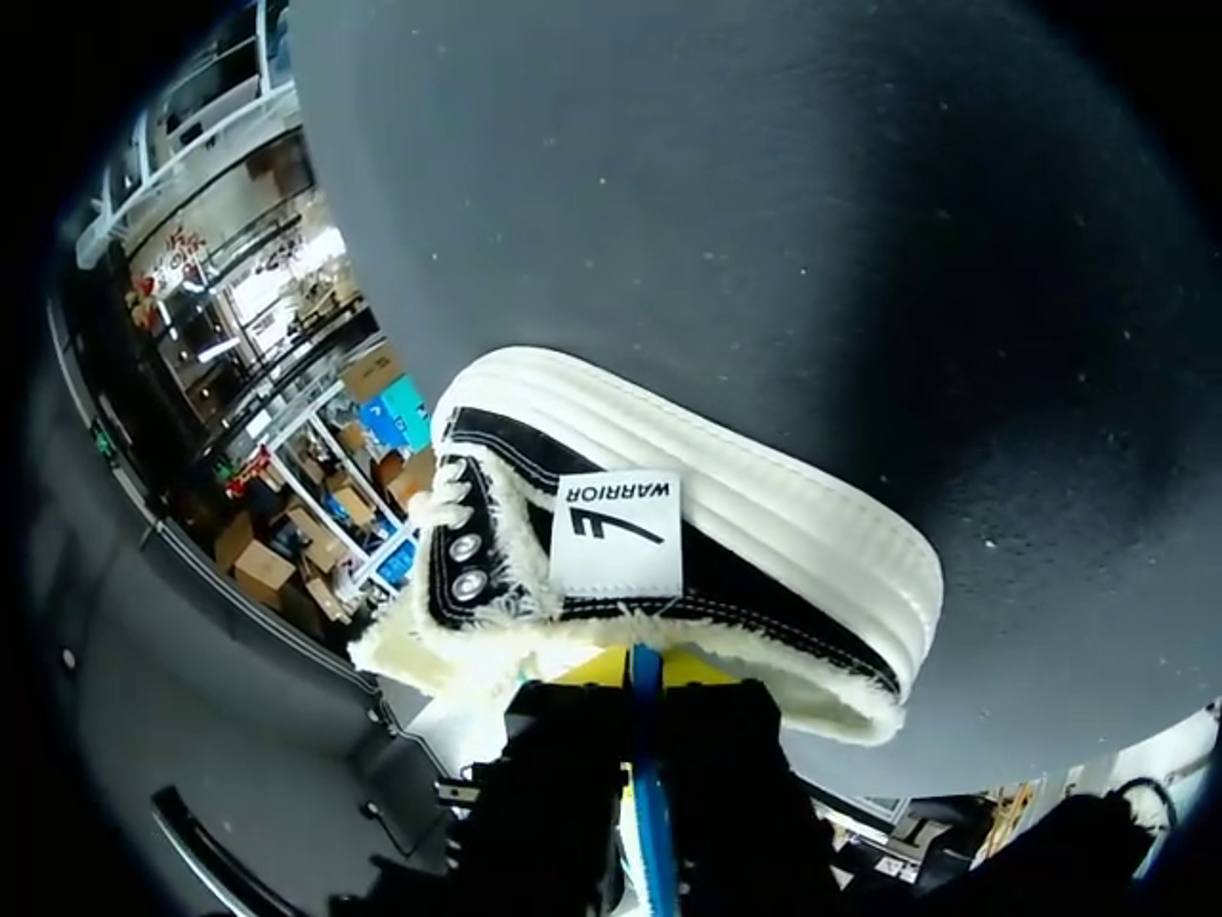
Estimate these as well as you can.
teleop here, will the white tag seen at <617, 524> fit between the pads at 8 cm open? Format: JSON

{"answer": true}

